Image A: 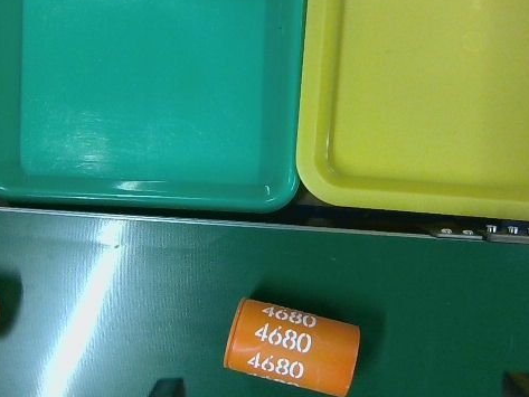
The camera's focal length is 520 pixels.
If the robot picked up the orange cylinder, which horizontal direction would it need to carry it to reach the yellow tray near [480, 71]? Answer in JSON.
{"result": "right"}
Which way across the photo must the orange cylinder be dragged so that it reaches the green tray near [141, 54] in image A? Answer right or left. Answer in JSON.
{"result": "left"}
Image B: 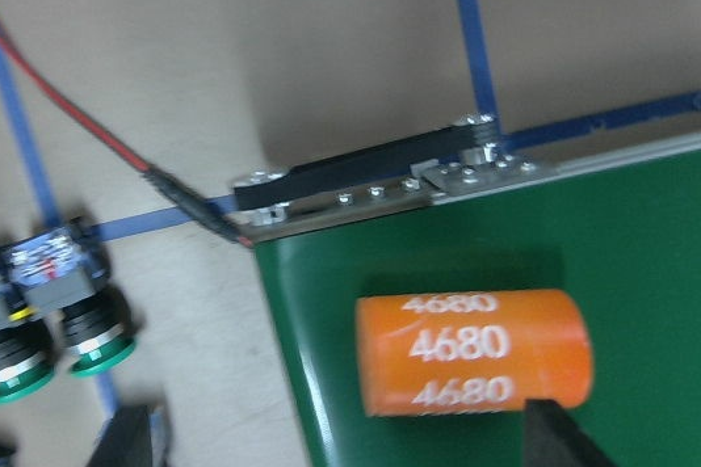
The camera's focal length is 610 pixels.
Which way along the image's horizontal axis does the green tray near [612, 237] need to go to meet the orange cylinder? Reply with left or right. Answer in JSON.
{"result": "left"}
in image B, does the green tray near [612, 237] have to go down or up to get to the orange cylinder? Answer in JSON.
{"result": "down"}
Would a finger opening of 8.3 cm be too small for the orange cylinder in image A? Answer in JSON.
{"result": false}
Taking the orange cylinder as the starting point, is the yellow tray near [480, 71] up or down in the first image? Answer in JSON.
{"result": "up"}
